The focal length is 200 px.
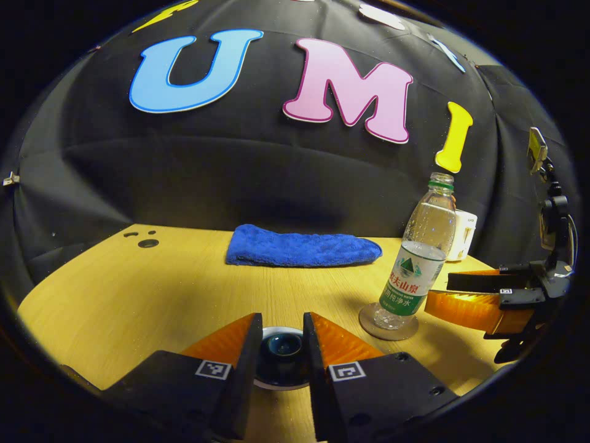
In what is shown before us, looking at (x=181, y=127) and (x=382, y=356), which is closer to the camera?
(x=382, y=356)

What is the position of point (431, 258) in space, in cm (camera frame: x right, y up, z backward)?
(14.3, -4.3, -16.8)

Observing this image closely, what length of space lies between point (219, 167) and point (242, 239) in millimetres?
198

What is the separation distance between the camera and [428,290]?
0.18 m

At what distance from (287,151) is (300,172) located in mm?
65

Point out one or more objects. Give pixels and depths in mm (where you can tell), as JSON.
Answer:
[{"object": "white toaster", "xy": [464, 232]}, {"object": "blue towel", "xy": [302, 247], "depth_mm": 461}, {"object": "round coaster", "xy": [398, 333], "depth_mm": 192}, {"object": "water bottle", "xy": [418, 264]}, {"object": "dark teacup lid", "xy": [280, 350]}, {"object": "wooden bench", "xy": [132, 296], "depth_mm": 195}]

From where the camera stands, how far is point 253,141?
1.297 feet

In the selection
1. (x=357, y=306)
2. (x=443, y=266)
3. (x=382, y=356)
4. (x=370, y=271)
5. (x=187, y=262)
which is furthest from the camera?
(x=443, y=266)

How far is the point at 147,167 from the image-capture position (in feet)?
1.23

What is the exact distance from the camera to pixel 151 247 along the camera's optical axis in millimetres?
368

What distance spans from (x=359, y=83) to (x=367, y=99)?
53 mm

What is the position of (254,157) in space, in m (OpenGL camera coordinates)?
(-0.089, 0.163, -0.416)

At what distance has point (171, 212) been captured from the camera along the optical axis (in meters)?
0.46

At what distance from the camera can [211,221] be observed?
494 mm

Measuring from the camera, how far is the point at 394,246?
55.1cm

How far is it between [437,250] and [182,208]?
0.54 meters

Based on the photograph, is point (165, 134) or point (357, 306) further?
point (165, 134)

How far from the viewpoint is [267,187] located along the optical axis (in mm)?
462
